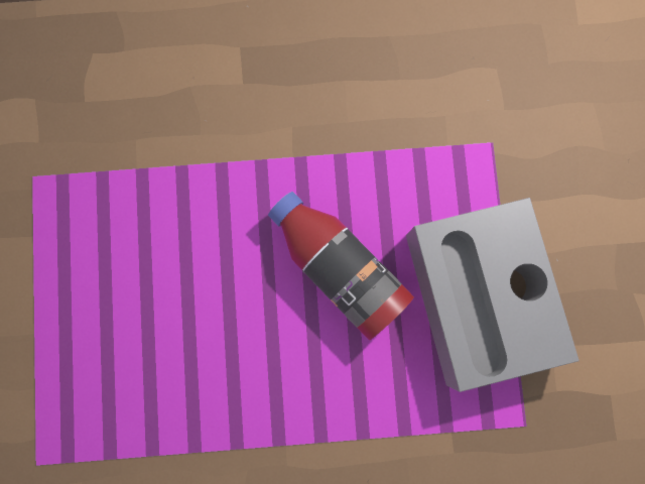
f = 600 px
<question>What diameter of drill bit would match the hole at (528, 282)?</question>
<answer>31 millimetres.</answer>
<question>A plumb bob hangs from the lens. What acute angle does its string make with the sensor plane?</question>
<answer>82°.</answer>
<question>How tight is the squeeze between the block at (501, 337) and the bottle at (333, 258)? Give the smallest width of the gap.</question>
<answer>12 millimetres.</answer>
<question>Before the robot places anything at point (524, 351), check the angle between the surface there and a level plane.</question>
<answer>0°.</answer>
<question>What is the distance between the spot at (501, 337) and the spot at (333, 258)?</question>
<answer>149 millimetres.</answer>
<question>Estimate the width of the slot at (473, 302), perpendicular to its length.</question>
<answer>28 millimetres.</answer>
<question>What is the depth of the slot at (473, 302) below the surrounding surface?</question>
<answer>20 millimetres.</answer>
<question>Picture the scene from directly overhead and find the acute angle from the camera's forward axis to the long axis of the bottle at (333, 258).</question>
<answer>45°.</answer>
